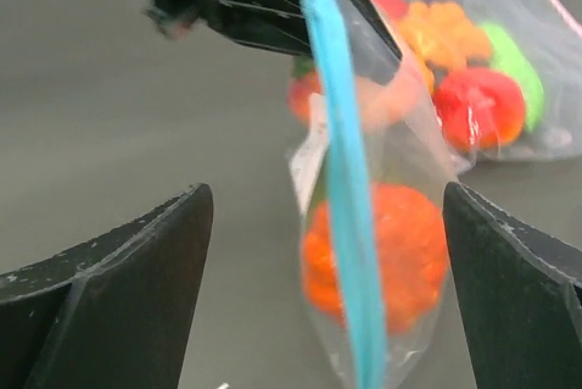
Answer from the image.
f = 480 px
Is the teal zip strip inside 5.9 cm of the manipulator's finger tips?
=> Yes
